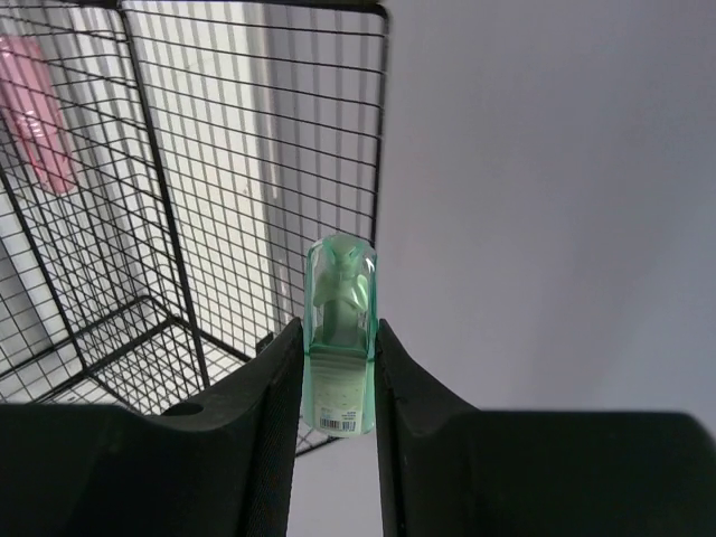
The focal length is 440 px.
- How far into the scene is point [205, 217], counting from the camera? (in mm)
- 424 mm.
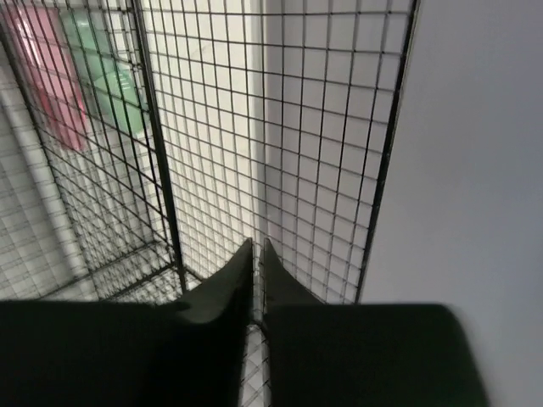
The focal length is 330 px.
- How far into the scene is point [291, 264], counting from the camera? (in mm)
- 521 mm.
